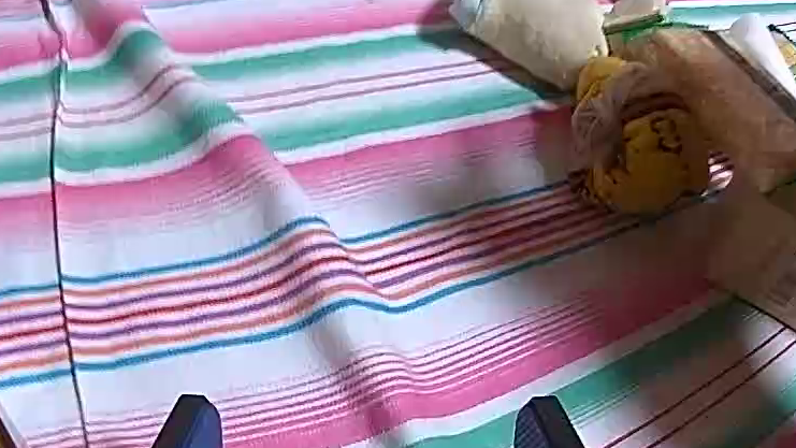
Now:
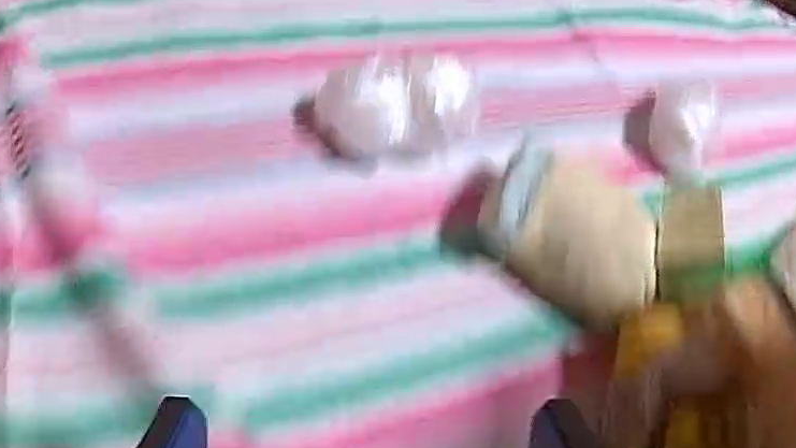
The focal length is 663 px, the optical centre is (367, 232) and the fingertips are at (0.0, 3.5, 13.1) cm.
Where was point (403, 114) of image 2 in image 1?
out of view
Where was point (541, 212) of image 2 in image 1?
out of view
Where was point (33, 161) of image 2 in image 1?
out of view
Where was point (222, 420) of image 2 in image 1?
[240, 135]
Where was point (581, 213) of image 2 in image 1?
out of view
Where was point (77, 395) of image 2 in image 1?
[120, 129]
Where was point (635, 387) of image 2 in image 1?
[593, 110]
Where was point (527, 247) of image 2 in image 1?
[490, 20]
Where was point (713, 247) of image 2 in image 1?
[654, 13]
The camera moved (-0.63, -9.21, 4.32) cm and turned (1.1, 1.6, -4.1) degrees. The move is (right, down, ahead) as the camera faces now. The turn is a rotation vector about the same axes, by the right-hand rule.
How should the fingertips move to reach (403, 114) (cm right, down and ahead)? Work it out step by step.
Match in image 1: out of view, so can't triangulate
Estimated depth ≈ 27.2 cm
Right of the camera = (x - centre x) × depth / focal length = (403 - 367) × 27.2 / 663 = 1.5 cm
Down from the camera = (y - centre y) × depth / focal length = (114 - 232) × 27.2 / 663 = -4.8 cm
From the fingertips = (right, down, depth) - fingertips = (1.5, -4.8, 27.2) - (0.0, 3.5, 13.1) = (1.5, -8.3, 14.1) cm
Between the fingers? no
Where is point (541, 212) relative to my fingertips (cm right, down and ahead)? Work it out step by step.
Match in image 1: out of view, so can't triangulate
Estimated depth ≈ 24.7 cm
Right of the camera ≈ 6.7 cm
Down from the camera ≈ -0.8 cm
From the fingertips = (right, down, depth) - fingertips = (6.7, -0.8, 24.7) - (0.0, 3.5, 13.1) = (6.7, -4.3, 11.6) cm
Between the fingers? no
